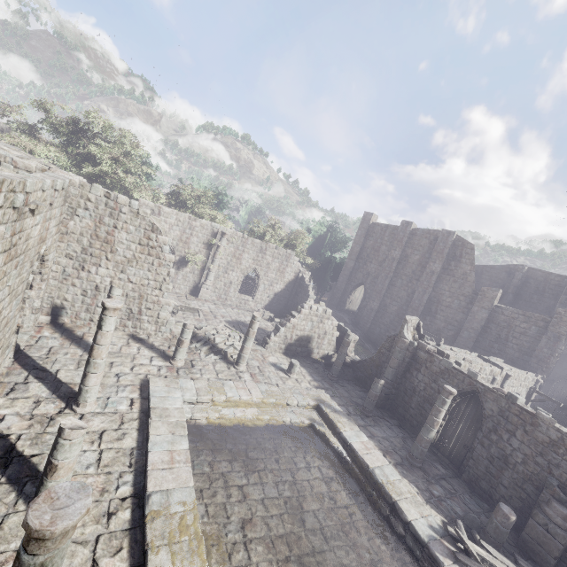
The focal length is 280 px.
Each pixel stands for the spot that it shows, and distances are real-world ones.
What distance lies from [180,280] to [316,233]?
2582 centimetres

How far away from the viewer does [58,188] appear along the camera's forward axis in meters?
10.7

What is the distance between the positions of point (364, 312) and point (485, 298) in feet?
37.5

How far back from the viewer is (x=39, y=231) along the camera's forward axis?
10.2 meters

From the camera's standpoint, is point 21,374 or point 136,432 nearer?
point 136,432

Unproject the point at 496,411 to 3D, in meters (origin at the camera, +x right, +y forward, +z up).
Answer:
(9.95, 13.23, -5.98)

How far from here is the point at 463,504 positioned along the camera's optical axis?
1193 centimetres

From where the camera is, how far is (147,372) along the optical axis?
12828 millimetres

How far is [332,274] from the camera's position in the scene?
34.6 meters

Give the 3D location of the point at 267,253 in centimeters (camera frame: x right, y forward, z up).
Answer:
(-155, 2831, 296)

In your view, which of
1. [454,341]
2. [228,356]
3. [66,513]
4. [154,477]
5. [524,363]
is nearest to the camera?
[66,513]

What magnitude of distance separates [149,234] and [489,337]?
27.1 metres

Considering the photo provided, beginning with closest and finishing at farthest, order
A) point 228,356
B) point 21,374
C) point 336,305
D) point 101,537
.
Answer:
point 101,537
point 21,374
point 228,356
point 336,305

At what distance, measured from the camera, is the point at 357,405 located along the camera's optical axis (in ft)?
55.8

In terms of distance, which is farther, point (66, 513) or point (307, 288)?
point (307, 288)

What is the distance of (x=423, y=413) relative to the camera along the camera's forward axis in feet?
52.5

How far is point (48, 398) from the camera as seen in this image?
9664mm

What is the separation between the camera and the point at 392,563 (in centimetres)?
865

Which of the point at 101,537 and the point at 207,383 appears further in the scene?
the point at 207,383

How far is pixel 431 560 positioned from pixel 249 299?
22.6 meters

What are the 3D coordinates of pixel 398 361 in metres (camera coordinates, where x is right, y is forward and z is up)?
(7.11, 17.56, -4.80)

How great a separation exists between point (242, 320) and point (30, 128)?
2184cm

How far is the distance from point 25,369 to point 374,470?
546 inches
